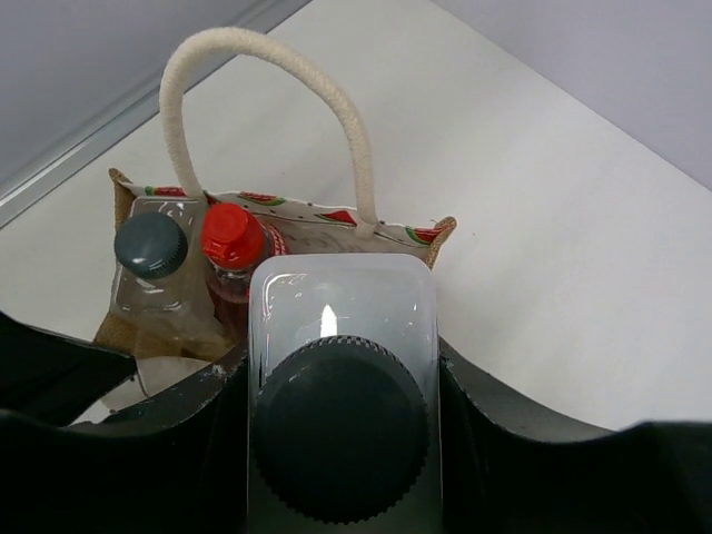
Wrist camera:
Question: how wide would u say the dark cap @ (149, 241) is
Answer in cm. Format: JSON
Answer: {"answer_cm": 3.6}

Question: Compare the depth of the red bottle and the canvas bag; which is closer to the camera? Format: JSON
Answer: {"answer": "red bottle"}

Question: Compute the depth of the dark cap @ (149, 241) in camera coordinates. Answer in cm. Format: JSON
Answer: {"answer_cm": 22.8}

Question: What is the distance between the canvas bag @ (313, 228) and the red bottle @ (238, 241), measured point to point? Answer in cm. Format: JSON
Answer: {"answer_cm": 8.2}

